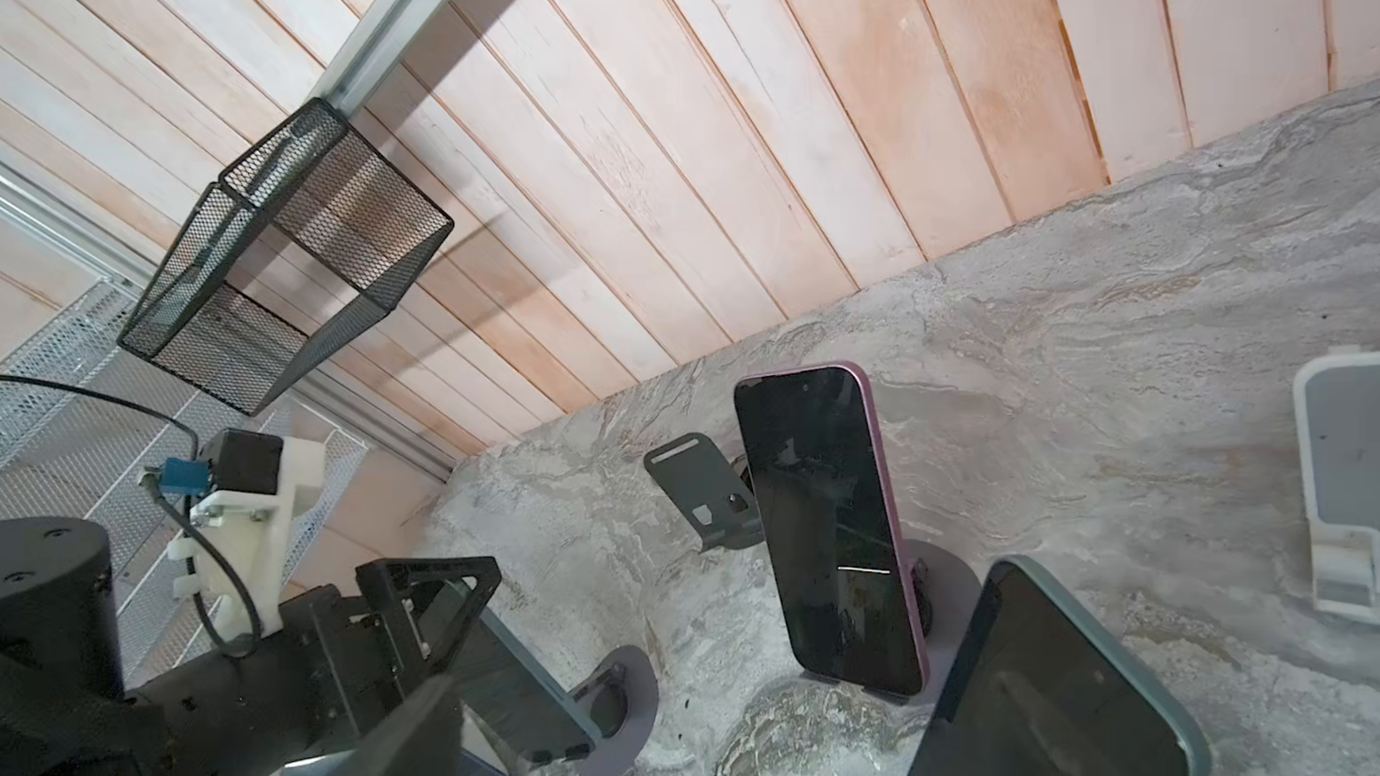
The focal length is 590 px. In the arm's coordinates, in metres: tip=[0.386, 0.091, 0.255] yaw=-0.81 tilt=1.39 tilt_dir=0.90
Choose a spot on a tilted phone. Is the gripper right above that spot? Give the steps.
Tilted phone: pixel (1061, 732)
Spot straight below the gripper: below the picture
Gap right in the picture ≈ 0.047 m
Gap up in the picture ≈ -0.010 m (measured in the arm's xy plane; from this camera angle, the point appears above the landing spot)
Picture right, in the arm's axes = (cos(yaw), sin(yaw)) = (cos(-0.81), sin(-0.81)) = (0.689, -0.724)
Picture up, in the arm's axes = (-sin(yaw), cos(yaw)) = (0.724, 0.689)
Move = gap right × picture right + gap up × picture up = 0.047 × (0.689, -0.724) + (-0.010) × (0.724, 0.689) = (0.025, -0.041) m
Target = tip + move = (0.386, 0.091) + (0.025, -0.041) = (0.411, 0.050) m
Length of the move = √(0.025² + (-0.041)²) = 0.048 m
Lined up (within 0.02 m)? 0.048 ≥ 0.02, so no
